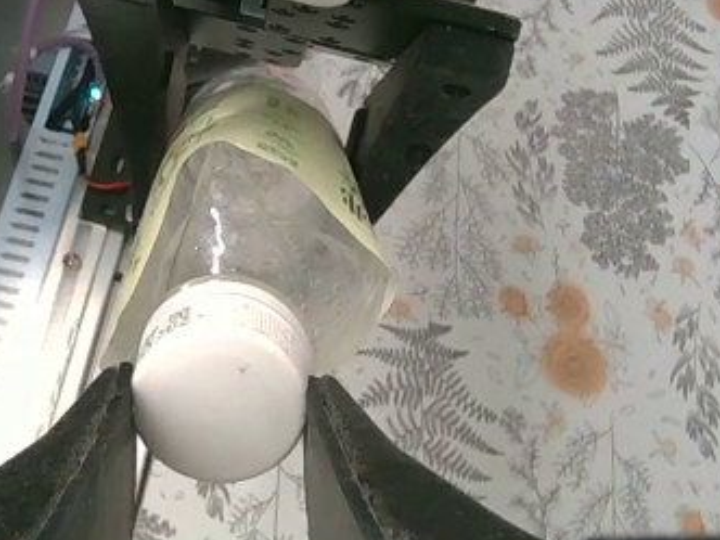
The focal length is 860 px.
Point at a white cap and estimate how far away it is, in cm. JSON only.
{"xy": [222, 367], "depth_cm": 13.7}
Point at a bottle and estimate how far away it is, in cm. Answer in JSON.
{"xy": [256, 287], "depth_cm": 14.8}
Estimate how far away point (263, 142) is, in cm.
17.8
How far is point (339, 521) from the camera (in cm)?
8.4
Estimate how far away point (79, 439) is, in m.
0.11
